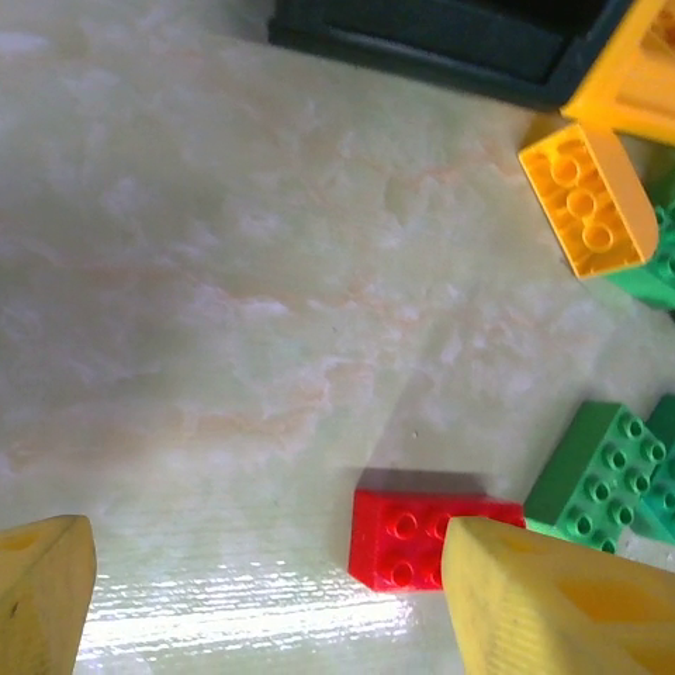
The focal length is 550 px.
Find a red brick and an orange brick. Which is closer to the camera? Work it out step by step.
Red brick: at (409, 542), depth ≈ 19.3 cm
Orange brick: at (585, 198), depth ≈ 23.5 cm
Comparison: 19.3 < 23.5
Closer to the camera: red brick
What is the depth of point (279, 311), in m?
0.20
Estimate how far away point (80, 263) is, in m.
0.18
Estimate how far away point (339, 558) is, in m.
0.21
